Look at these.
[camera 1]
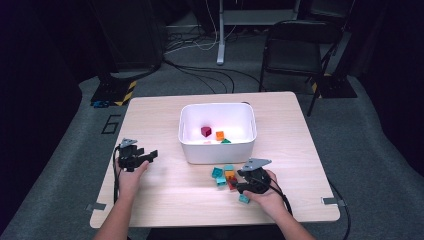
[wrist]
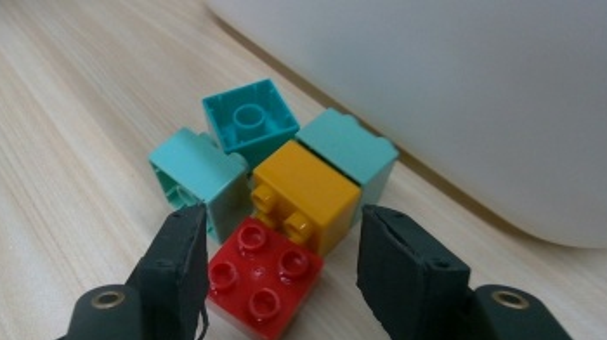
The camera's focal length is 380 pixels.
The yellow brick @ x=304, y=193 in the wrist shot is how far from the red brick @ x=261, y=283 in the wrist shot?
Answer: Estimated: 1.3 in.
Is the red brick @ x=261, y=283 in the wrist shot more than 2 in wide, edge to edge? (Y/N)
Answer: N
